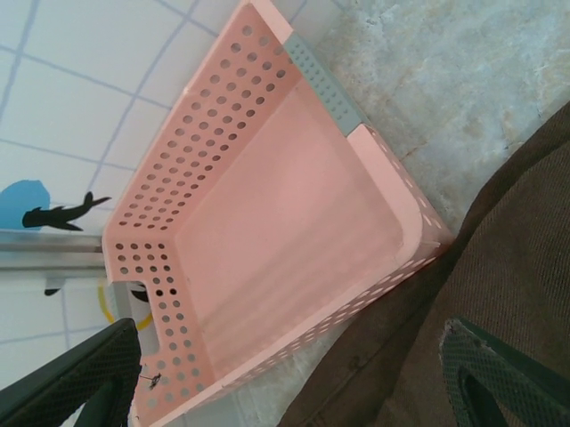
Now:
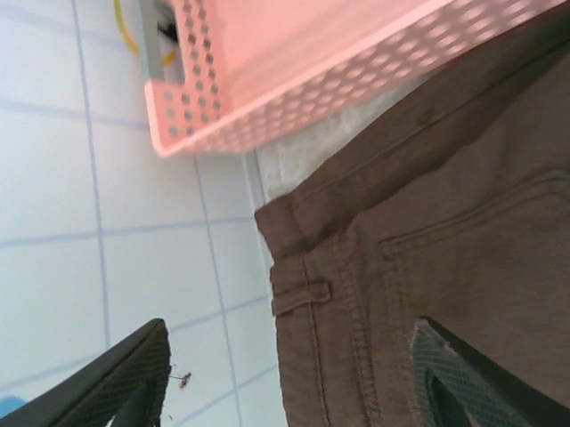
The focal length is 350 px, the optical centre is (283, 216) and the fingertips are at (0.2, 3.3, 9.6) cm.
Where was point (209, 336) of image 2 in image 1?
out of view
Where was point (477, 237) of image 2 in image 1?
out of view
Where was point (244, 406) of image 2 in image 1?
out of view
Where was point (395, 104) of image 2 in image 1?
[331, 347]
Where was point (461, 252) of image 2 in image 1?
out of view
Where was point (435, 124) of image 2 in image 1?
[363, 368]
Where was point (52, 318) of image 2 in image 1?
out of view
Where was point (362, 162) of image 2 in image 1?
[318, 406]
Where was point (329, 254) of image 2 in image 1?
out of view
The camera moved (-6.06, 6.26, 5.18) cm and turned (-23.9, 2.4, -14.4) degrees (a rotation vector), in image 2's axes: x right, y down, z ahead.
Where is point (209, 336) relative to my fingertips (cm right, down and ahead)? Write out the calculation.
In image 1: out of view, so can't triangulate
Depth by eye ≈ 30.7 cm
Right of the camera = (x - centre x) × depth / focal length = (209 - 283) × 30.7 / 350 = -6.5 cm
Down from the camera = (y - centre y) × depth / focal length = (336 - 216) × 30.7 / 350 = 10.5 cm
From the fingertips = (right, down, depth) - fingertips = (-6.5, 10.5, 30.7) - (0.2, 3.3, 9.6) = (-6.7, 7.2, 21.1) cm
Would closing now pinch that exact spot? no
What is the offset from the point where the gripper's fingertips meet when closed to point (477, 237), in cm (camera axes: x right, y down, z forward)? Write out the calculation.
In image 1: out of view, so can't triangulate
Depth by eye ≈ 17.7 cm
Right of the camera = (x - centre x) × depth / focal length = (477 - 283) × 17.7 / 350 = 9.8 cm
Down from the camera = (y - centre y) × depth / focal length = (237 - 216) × 17.7 / 350 = 1.1 cm
From the fingertips = (right, down, depth) - fingertips = (9.8, 1.1, 17.7) - (0.2, 3.3, 9.6) = (9.6, -2.2, 8.1) cm
Would closing now pinch that exact spot? no
